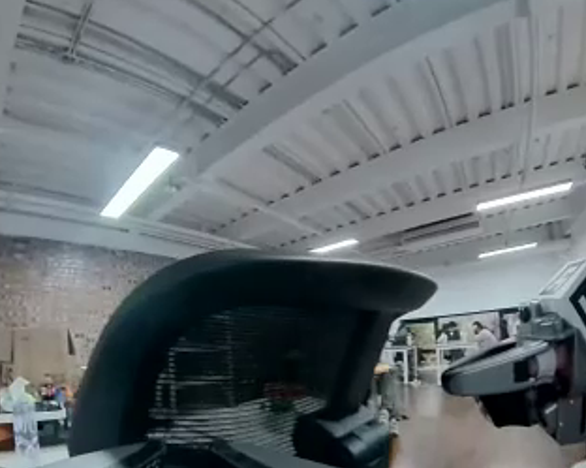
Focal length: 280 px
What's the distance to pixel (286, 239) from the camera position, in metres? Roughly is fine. 4.8
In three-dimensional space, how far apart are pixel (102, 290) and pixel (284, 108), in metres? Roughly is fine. 2.6
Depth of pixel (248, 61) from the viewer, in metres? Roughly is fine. 1.9
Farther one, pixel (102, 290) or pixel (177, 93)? pixel (102, 290)
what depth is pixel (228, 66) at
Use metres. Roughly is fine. 1.9
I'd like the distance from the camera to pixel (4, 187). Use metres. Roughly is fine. 2.1
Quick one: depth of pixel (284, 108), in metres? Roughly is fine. 2.1
